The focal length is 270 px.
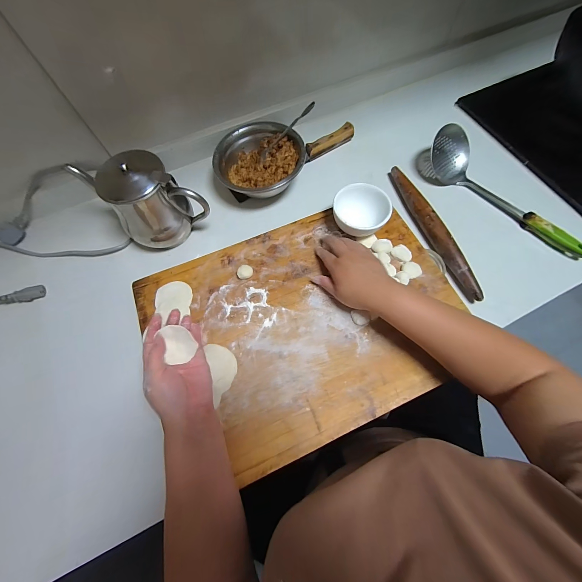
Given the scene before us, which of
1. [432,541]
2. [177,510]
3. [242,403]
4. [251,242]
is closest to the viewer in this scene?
[432,541]

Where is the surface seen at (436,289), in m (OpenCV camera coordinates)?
(0.247, -0.003, 0.457)

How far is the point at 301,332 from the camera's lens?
43.1 centimetres

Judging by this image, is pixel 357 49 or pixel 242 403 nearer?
pixel 242 403

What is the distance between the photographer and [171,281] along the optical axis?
0.47 m

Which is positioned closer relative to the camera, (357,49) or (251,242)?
(251,242)

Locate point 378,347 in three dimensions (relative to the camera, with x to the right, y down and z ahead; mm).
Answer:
(136, 88, 419)

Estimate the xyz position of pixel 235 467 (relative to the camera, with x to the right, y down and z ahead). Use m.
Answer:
(-0.076, 0.239, 0.363)

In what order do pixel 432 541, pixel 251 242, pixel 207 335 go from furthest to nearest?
pixel 251 242 → pixel 207 335 → pixel 432 541

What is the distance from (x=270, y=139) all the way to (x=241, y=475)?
1.865 ft

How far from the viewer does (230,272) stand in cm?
47.2

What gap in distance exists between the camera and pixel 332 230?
1.650 feet

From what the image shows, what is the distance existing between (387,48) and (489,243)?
0.53 meters

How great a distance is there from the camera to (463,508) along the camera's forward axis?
21.2cm

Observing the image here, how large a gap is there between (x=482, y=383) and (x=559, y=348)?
1378 mm

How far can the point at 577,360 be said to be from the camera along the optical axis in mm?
1223

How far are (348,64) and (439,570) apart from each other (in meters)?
0.94

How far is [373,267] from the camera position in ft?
1.32

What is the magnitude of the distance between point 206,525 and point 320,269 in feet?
1.21

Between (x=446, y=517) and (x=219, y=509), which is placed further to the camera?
(x=219, y=509)

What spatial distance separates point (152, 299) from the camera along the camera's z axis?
0.45 meters

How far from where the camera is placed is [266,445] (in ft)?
1.21

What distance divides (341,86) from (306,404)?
2.656 ft
